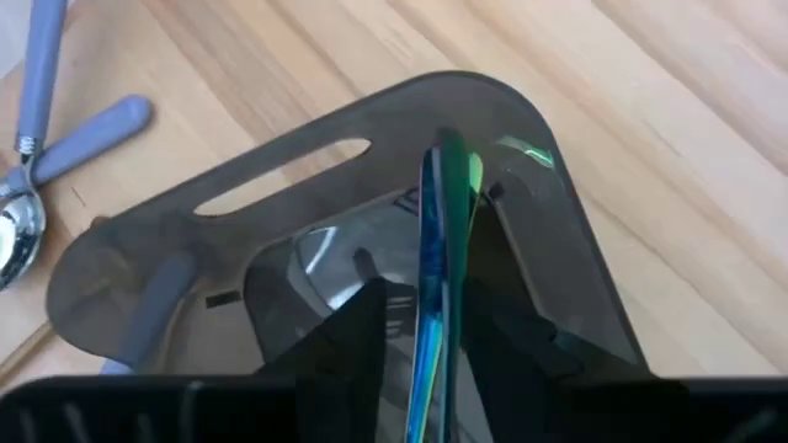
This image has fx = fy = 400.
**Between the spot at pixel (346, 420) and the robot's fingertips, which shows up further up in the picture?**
The robot's fingertips.

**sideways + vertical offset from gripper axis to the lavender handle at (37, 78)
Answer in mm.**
183 mm to the left and 55 mm up.

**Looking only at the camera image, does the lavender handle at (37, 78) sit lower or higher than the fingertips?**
Higher.

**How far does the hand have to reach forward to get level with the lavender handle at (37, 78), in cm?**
Approximately 10.9 cm.

